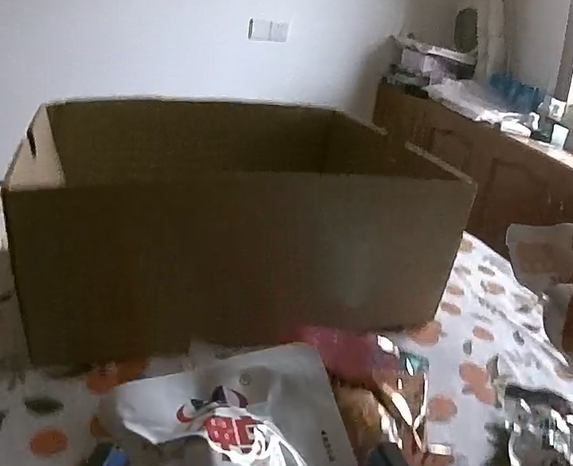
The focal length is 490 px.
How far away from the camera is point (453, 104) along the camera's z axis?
6.262 feet

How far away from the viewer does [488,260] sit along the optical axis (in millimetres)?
541

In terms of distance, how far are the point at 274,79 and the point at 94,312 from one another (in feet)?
6.688

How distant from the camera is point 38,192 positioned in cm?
22.7

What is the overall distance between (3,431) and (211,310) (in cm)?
14.7

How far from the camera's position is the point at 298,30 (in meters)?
2.100

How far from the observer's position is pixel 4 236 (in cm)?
95.3

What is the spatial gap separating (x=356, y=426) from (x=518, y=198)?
1.611m

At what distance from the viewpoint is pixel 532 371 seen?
35.3 centimetres

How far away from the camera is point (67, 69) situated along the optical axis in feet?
5.873

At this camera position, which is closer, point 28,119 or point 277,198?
point 277,198

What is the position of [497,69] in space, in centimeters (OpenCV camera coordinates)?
(96.0, -78.4, 203.2)

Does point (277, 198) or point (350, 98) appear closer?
point (277, 198)

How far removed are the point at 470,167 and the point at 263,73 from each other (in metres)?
0.972

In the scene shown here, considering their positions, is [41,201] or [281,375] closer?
[281,375]

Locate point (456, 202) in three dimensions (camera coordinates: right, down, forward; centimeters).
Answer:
(12.1, -2.5, 33.9)

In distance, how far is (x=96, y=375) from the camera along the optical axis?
28.1cm
